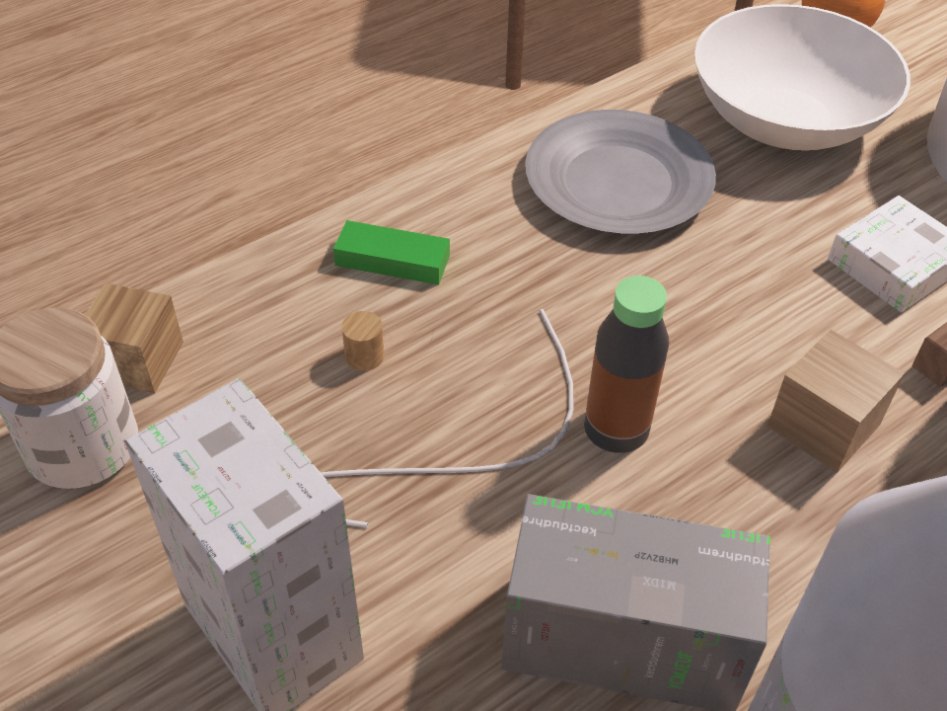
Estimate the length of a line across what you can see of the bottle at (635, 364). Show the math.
Physical size ≈ 4.2 cm
Endpoints: (594, 358), (663, 369)
Size in the image = sqrt((663 - 594)^2 + (369 - 358)^2) = 70 px
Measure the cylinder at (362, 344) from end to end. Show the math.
Physical size ≈ 4.1 cm
Endpoints: (360, 311), (364, 370)
Size in the image = sqrt((364 - 360)^2 + (370 - 311)^2) = 59 px
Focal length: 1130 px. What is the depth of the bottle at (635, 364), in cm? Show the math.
Distance from the camera = focal length * physical size / size in the image = 1130 * 4.2 / 70 = 67.8 cm
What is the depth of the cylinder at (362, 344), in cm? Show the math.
Distance from the camera = focal length * physical size / size in the image = 1130 * 4.1 / 59 = 78.5 cm
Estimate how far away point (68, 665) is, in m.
0.643
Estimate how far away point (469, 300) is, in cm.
83.3
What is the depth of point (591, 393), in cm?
72.4
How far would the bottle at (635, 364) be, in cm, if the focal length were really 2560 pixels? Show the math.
Distance from the camera = focal length * physical size / size in the image = 2560 * 4.2 / 70 = 153.6 cm
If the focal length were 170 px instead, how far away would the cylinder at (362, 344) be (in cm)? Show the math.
Distance from the camera = focal length * physical size / size in the image = 170 * 4.1 / 59 = 11.8 cm
